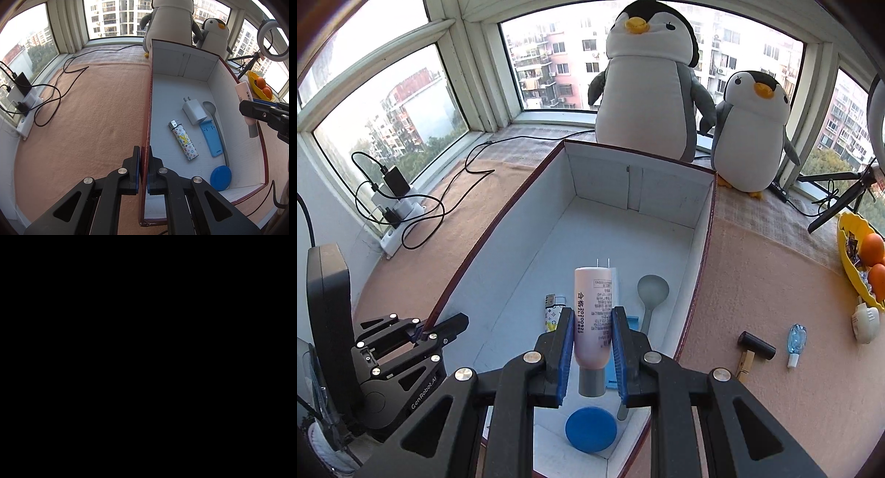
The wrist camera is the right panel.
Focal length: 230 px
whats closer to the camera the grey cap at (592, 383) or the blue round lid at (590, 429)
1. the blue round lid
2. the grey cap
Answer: 2. the grey cap
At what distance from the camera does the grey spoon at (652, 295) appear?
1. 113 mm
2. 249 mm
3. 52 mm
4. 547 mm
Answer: 2. 249 mm
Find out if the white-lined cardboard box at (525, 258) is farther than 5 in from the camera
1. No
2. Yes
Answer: 2. Yes
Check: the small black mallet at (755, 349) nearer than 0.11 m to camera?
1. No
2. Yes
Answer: 1. No
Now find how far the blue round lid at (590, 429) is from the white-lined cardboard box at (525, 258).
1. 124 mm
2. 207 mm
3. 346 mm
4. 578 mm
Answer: 2. 207 mm
